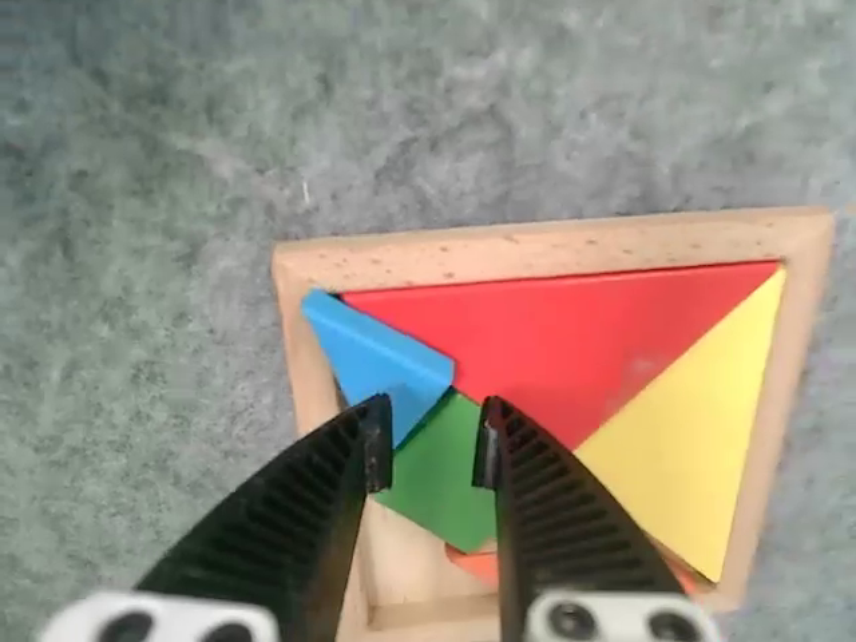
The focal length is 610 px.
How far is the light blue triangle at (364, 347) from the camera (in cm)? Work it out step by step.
Actual size ≈ 3.9 cm
Edge pixels: (309, 292), (428, 411)
Size in pixels = sqrt((428 - 309)^2 + (411 - 292)^2) = 168 px
Distance = focal length * actual size / size in pixels = 610 * 3.9 / 168 = 14.2 cm
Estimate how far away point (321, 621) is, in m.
0.085
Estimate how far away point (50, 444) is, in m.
0.149
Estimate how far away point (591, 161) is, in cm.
13.9
